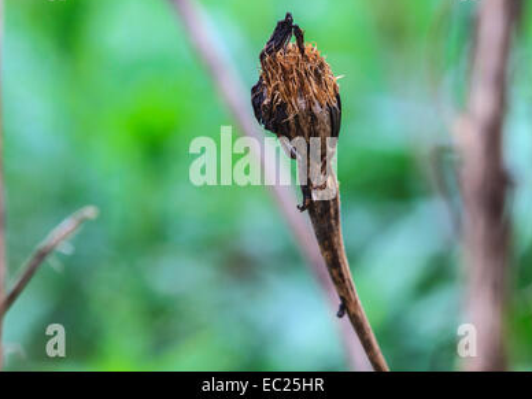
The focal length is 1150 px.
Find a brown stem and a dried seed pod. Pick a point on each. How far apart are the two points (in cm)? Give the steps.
Brown stem: at (343, 274), depth ≈ 24.9 cm
Dried seed pod: at (306, 121), depth ≈ 23.6 cm
Gap in the image plane ≈ 3.4 cm
Depth gap = 24.9 - 23.6 = 1.3 cm
Distance = sqrt(gap in the image plane^2 + depth gap^2) = sqrt(3.4^2 + 1.3^2) = 3.6 cm
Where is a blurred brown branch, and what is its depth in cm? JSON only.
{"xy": [30, 273], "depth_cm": 31.2}
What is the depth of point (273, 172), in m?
0.400
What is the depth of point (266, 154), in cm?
40.6
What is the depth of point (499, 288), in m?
0.398
